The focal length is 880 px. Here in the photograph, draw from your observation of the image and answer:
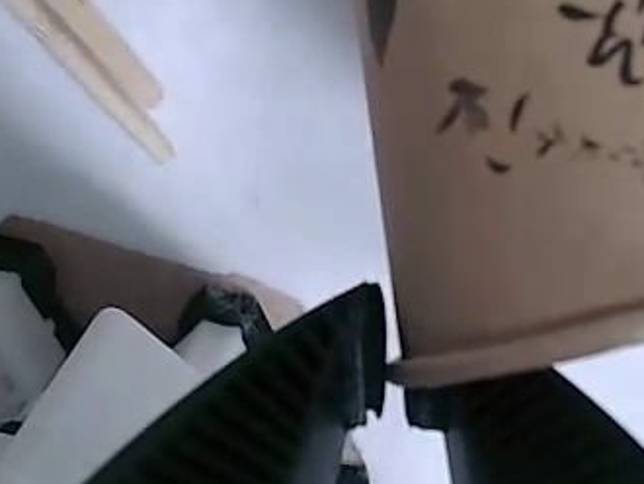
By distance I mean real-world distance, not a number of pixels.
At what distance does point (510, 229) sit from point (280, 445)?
3.6 cm

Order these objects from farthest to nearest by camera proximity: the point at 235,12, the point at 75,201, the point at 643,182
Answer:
the point at 75,201, the point at 235,12, the point at 643,182

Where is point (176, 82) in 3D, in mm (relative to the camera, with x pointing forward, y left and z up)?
(191, 30, 34)

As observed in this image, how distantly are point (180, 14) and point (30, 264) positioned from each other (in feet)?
0.260

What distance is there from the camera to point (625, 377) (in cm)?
20.5

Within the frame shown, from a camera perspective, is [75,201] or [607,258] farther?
[75,201]

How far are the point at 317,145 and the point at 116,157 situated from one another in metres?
0.046

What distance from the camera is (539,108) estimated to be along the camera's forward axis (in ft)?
0.311

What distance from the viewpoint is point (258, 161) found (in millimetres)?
196

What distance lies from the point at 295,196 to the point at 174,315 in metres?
0.050

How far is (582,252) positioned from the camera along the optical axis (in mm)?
90

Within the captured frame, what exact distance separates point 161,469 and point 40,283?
0.464 feet

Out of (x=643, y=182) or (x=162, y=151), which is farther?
(x=162, y=151)

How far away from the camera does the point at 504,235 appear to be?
9.7 cm

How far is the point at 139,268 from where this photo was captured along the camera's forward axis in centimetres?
22.2

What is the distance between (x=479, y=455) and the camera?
0.328ft

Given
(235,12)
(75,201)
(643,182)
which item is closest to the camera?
(643,182)

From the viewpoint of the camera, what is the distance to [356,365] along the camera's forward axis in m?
0.122

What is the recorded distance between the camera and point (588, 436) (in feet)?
0.323

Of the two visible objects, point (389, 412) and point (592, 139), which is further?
point (389, 412)

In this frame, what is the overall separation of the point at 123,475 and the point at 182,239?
0.118 m

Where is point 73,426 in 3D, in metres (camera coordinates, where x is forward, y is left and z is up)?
(0.170, 0.044, -0.033)

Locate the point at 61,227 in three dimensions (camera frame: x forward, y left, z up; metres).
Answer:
(0.218, 0.060, 0.004)
